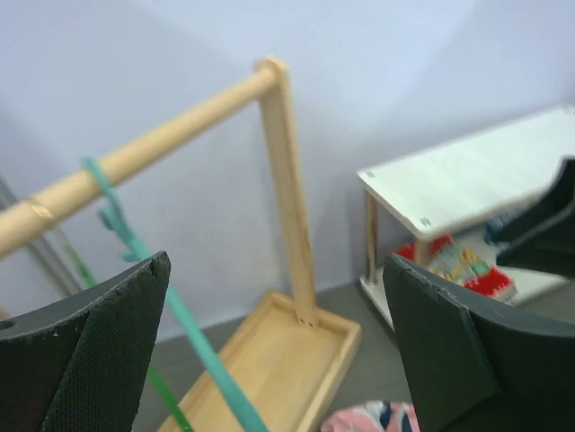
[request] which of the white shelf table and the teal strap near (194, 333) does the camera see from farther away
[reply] The white shelf table
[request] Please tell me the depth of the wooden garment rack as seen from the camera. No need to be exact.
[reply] 30 in
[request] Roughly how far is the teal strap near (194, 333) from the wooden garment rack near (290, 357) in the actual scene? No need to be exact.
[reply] 21 in
